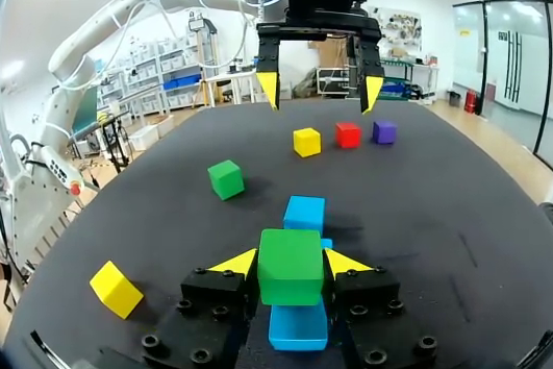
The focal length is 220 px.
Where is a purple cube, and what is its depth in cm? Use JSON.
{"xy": [385, 129], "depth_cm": 33.0}
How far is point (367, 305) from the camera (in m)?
0.061
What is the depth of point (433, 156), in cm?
29.6
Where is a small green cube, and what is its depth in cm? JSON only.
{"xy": [290, 267], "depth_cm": 8.9}
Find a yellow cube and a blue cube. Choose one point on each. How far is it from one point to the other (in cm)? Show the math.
Yellow cube: at (306, 138), depth ≈ 30.5 cm
Blue cube: at (304, 215), depth ≈ 17.0 cm
Difference across the image ≈ 8.1 cm
Depth difference = 30.5 − 17.0 = 13.5 cm
Straight-line distance = √(difference across the image² + depth difference²) = √(8.1² + 13.5²) = 15.7 cm
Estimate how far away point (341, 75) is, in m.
3.374
